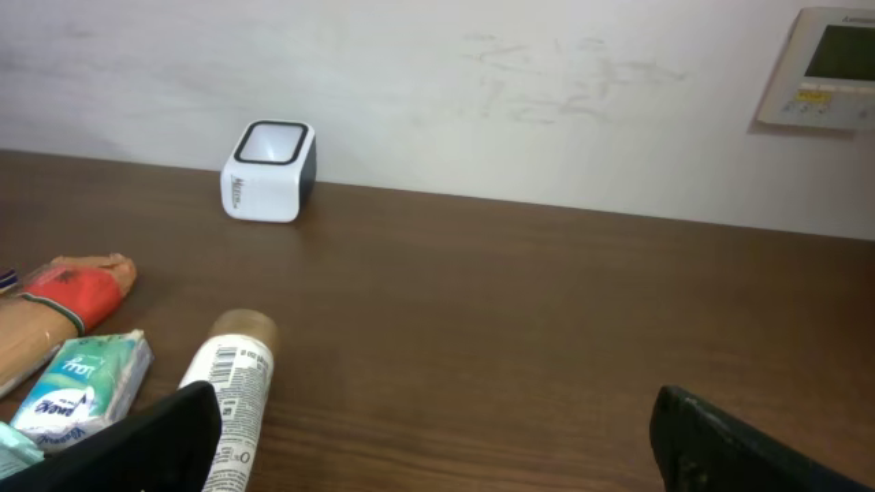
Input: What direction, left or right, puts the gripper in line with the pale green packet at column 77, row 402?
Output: left
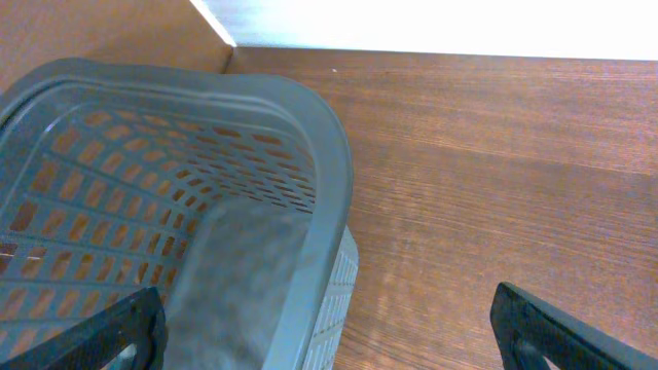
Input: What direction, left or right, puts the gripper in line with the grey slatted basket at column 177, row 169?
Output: left
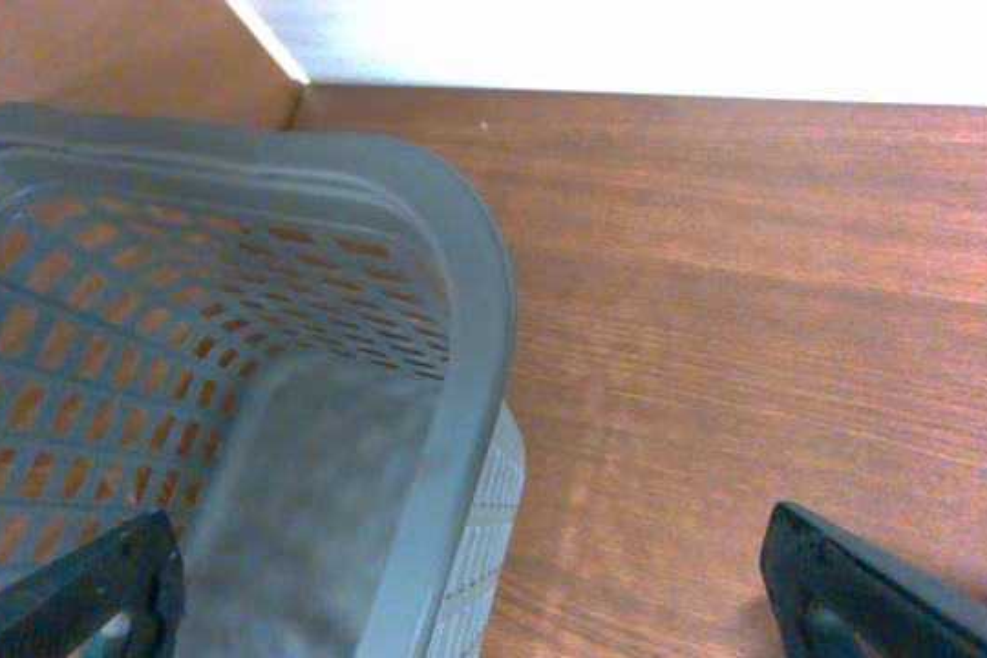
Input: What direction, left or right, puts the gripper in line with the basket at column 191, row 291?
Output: left
